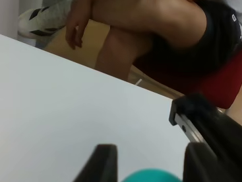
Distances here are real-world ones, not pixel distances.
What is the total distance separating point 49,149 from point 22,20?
0.848m

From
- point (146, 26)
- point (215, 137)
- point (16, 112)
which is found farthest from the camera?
point (146, 26)

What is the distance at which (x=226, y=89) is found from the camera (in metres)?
1.199

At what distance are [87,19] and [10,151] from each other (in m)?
0.679

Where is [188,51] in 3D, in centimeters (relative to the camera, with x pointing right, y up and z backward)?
(19.2, 11.2, -111.9)

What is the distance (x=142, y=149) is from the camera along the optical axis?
56.3 centimetres

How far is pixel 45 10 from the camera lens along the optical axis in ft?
4.103

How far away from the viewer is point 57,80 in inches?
24.78

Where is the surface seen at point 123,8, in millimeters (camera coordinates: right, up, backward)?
(7, 213, -1028)

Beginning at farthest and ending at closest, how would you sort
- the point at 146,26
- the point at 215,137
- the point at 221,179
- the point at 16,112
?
the point at 146,26
the point at 16,112
the point at 215,137
the point at 221,179

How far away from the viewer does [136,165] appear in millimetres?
538

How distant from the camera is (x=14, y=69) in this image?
622 mm

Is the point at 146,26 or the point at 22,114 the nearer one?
the point at 22,114

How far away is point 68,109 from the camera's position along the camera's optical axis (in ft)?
1.925

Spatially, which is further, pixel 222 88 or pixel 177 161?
pixel 222 88

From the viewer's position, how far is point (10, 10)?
1.020m

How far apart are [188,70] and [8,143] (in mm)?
770

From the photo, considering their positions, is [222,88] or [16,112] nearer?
[16,112]

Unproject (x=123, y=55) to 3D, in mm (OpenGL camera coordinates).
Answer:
(7, 103, -1152)

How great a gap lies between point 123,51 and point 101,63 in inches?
3.85

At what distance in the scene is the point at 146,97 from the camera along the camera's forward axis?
0.661 m

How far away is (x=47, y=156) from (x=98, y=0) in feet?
2.205

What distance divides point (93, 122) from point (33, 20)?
30.53 inches
